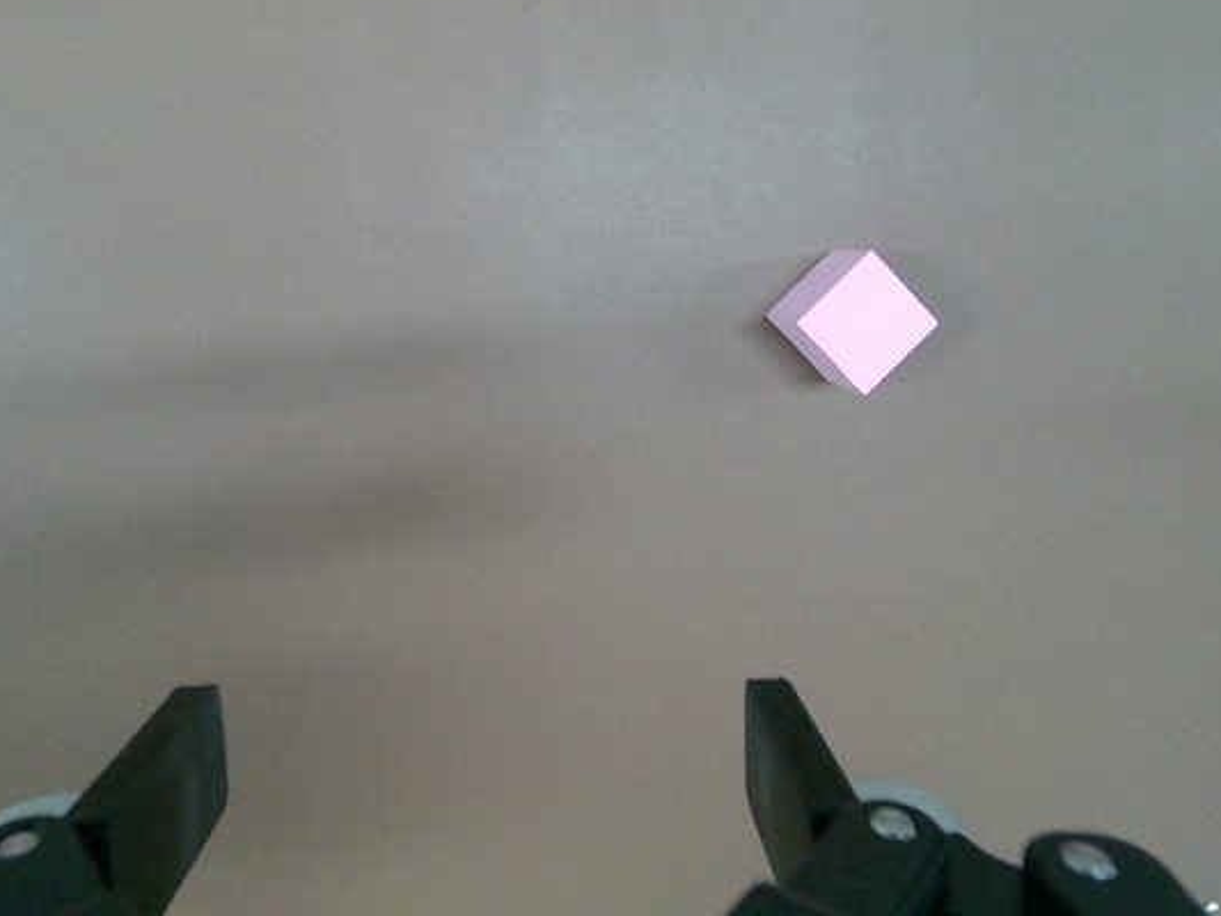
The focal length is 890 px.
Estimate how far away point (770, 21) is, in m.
0.540
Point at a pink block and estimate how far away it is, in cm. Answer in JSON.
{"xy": [848, 314], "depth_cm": 50.2}
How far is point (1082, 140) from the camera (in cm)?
55.3
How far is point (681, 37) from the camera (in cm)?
54.0
